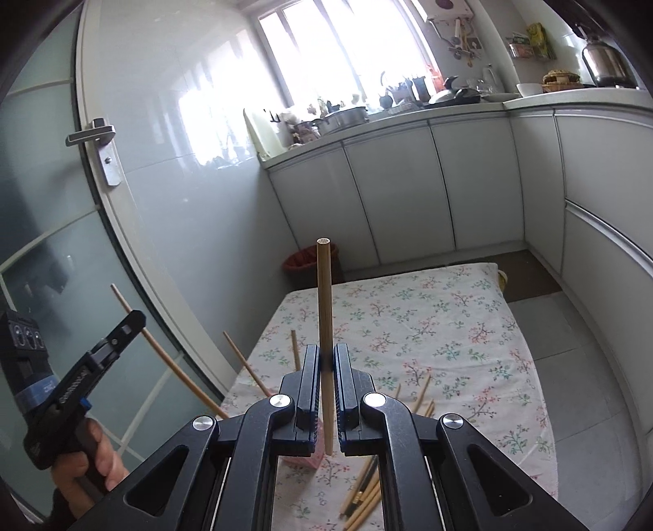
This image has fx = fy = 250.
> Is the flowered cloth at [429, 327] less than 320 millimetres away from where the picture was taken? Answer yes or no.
No.
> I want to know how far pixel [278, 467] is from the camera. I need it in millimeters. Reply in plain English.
320 millimetres, roughly.
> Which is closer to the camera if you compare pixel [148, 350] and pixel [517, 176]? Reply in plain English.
Pixel [148, 350] sits closer.
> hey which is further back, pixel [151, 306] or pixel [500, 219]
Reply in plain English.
Pixel [500, 219] lies farther out.
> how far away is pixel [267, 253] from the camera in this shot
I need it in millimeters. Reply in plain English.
Close to 1055 millimetres.
